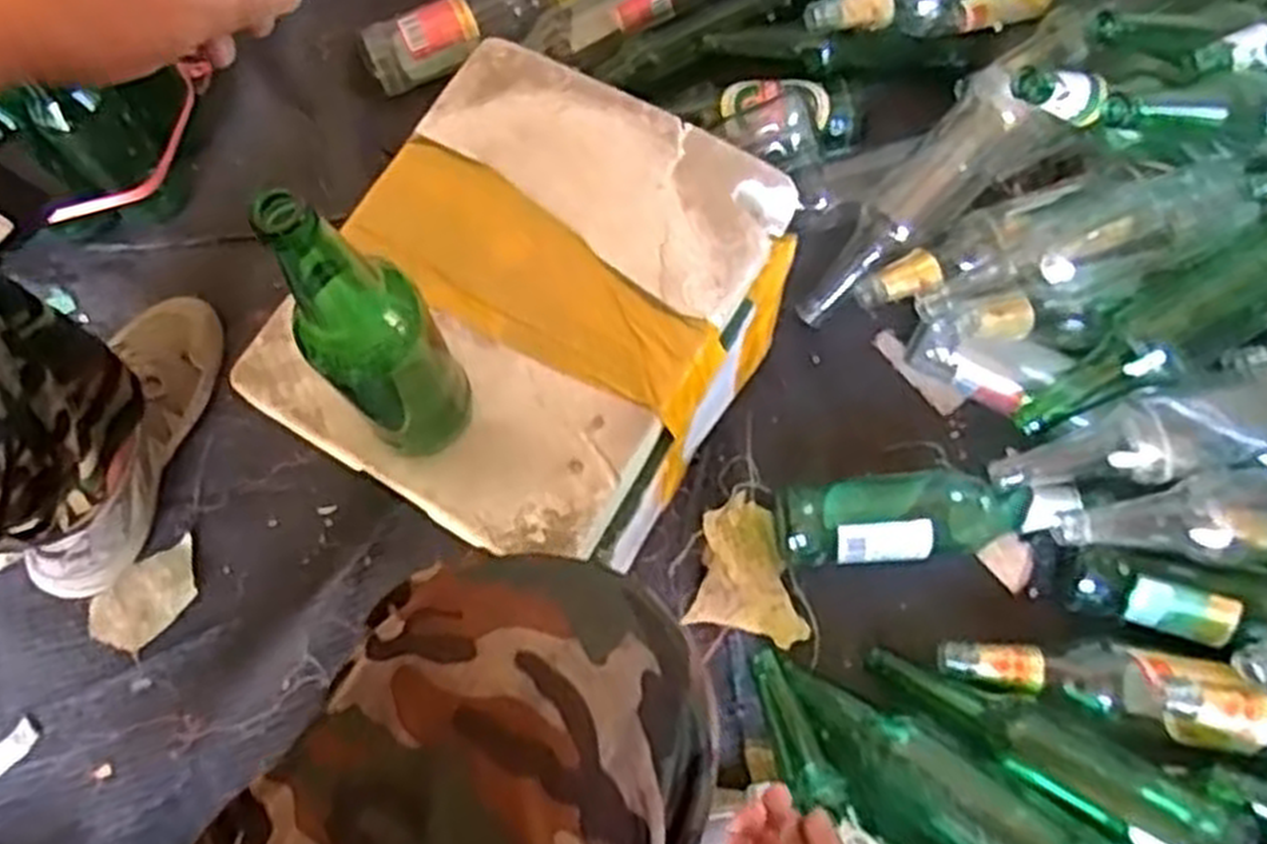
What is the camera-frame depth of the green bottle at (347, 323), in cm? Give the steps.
Opposite edges: (251, 206), (469, 424)
True size across the line of sight: about 16.4 cm
Apparent size = sqrt((469 - 251)^2 + (424 - 206)^2) = 308 px
Focal length: about 990 px
Distance = focal length * true size / apparent size = 990 * 16.4 / 308 = 52.7 cm
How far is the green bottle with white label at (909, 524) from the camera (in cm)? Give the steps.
Opposite edges: (777, 532), (1080, 497)
True size across the line of sight: about 25.0 cm
Apparent size = sqrt((1080 - 777)^2 + (532 - 497)^2) = 305 px
Distance = focal length * true size / apparent size = 990 * 25.0 / 305 = 81.1 cm
